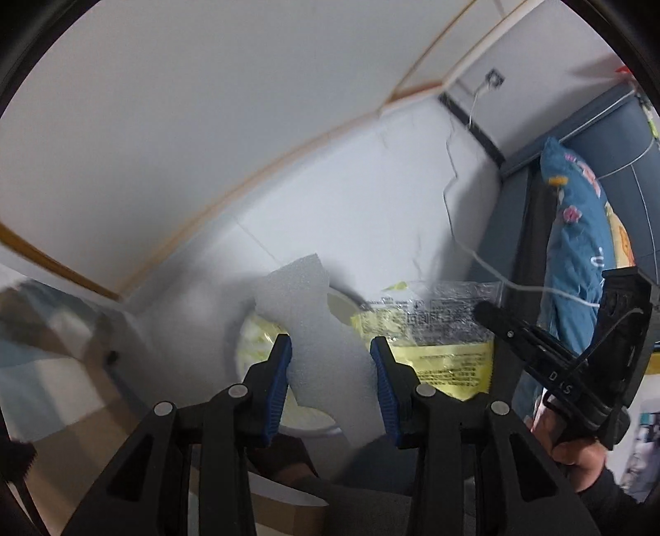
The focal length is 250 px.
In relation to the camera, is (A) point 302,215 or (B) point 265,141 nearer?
(B) point 265,141

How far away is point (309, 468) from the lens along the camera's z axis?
0.360 metres

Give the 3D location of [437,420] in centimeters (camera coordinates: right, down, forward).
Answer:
(3.1, 4.0, 6.0)

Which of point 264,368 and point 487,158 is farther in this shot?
point 487,158

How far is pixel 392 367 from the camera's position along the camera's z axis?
0.091 m

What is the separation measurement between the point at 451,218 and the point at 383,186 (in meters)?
0.271

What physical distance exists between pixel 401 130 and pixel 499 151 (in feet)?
2.269

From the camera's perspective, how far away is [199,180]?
28.1 centimetres

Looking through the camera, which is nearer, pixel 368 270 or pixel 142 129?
pixel 142 129

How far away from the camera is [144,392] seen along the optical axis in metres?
0.354

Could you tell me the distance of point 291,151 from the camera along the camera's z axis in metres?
0.432

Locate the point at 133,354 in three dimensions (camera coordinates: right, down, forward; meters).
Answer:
(-0.373, 0.140, 0.364)

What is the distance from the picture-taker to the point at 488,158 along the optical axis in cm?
105.3

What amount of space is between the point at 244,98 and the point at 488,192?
3.621 feet

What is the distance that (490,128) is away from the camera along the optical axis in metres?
0.947

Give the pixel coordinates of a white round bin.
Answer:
(288, 417)

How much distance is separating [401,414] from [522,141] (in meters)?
1.462

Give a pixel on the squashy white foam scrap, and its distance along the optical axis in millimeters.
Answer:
[317, 330], 109 millimeters

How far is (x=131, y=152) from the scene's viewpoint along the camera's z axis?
14.9 cm
